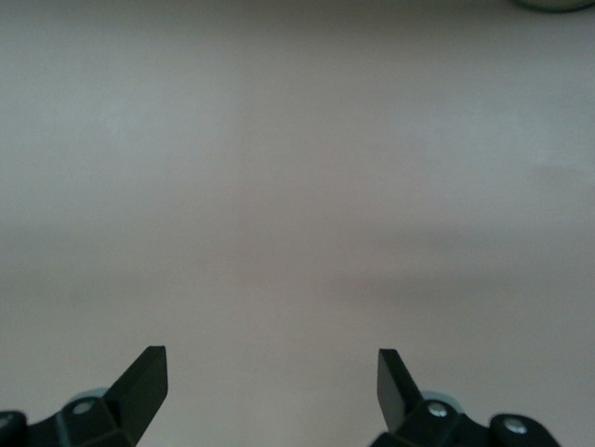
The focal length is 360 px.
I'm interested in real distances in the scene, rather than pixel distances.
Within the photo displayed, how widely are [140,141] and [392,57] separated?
40.0cm

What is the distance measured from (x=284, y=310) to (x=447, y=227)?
295 millimetres

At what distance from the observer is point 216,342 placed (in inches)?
23.58

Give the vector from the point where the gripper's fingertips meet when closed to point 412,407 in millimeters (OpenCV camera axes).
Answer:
(46, -3, -53)

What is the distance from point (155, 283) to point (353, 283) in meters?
0.32

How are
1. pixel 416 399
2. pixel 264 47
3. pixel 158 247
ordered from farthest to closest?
1. pixel 158 247
2. pixel 264 47
3. pixel 416 399

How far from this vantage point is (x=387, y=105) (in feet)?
1.79

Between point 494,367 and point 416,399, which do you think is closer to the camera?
point 416,399

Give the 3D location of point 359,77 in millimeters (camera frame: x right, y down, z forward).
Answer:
(89, -220, 537)

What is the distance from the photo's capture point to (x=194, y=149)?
549 mm

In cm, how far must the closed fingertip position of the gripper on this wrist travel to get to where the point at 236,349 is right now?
47.2

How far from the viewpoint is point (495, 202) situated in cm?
57.1

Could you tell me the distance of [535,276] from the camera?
0.59 meters

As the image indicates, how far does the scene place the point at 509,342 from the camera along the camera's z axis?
1.985 feet

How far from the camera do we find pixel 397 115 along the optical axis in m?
0.55

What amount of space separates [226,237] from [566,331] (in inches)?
23.27

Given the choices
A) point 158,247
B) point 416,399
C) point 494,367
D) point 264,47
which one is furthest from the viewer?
point 494,367

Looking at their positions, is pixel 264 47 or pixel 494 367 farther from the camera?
pixel 494 367

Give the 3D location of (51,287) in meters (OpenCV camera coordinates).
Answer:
(-0.404, 0.101, 0.580)

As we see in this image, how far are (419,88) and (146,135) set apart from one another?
0.42 meters

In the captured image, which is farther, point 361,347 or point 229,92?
point 361,347

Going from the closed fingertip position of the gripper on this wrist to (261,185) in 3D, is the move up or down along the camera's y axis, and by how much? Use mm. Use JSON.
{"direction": "up", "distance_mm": 120}

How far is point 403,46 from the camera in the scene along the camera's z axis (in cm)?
53.2

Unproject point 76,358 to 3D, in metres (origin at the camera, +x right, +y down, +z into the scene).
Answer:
(-0.376, 0.226, 0.601)

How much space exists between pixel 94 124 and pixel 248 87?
0.791ft

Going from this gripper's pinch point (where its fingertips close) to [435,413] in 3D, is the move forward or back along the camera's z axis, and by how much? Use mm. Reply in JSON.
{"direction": "back", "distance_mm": 63}

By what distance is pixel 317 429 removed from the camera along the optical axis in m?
0.63
